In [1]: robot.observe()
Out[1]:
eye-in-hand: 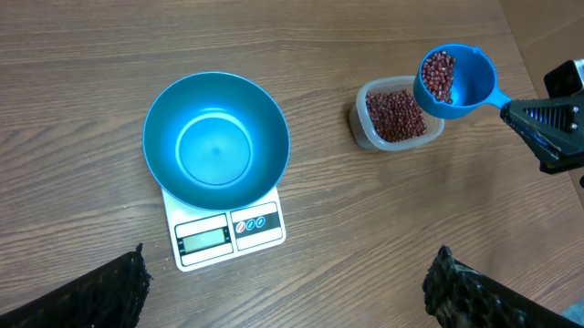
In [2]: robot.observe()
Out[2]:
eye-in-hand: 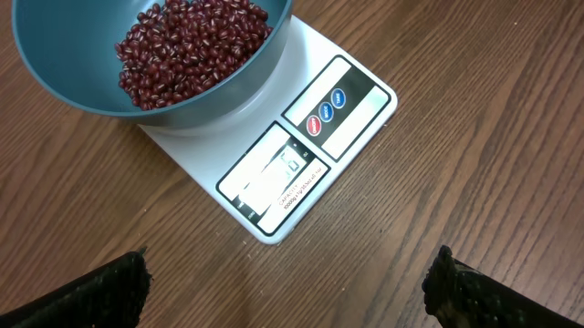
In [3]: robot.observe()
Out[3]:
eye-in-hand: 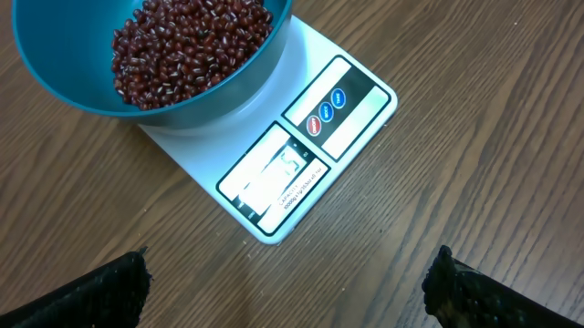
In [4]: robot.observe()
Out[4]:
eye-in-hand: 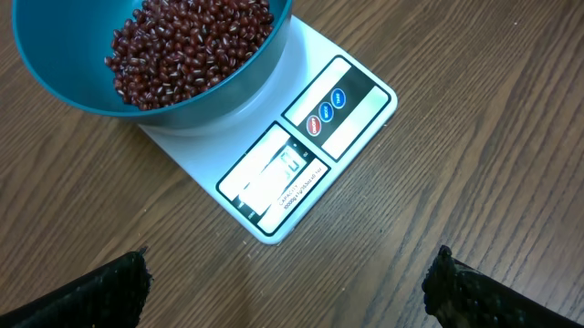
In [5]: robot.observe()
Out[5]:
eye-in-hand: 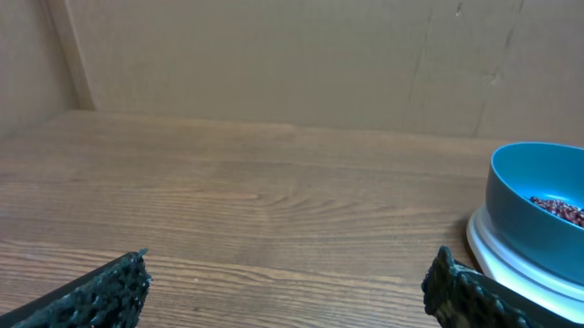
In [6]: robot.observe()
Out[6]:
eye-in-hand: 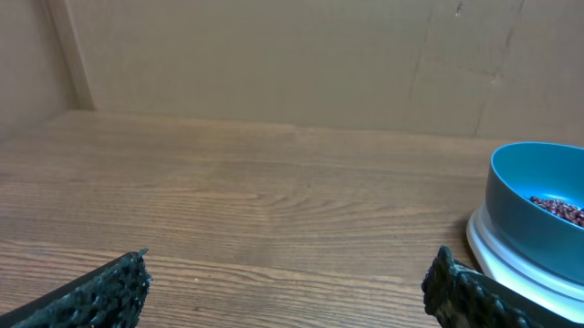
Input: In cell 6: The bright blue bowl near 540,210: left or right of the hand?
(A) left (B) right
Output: B
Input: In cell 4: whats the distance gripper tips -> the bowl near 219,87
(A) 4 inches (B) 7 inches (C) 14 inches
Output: A
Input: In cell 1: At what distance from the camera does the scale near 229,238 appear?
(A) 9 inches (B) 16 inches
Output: B
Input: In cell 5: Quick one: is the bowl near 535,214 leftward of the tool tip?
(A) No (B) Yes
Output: A
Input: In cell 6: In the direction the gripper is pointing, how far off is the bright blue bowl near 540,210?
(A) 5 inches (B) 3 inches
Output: A
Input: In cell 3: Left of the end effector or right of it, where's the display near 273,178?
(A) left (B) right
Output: A
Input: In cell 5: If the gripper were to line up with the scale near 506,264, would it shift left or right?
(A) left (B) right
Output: B
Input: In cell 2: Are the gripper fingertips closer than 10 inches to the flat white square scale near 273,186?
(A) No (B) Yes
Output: B
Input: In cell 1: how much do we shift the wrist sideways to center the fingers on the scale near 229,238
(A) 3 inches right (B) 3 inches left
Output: B
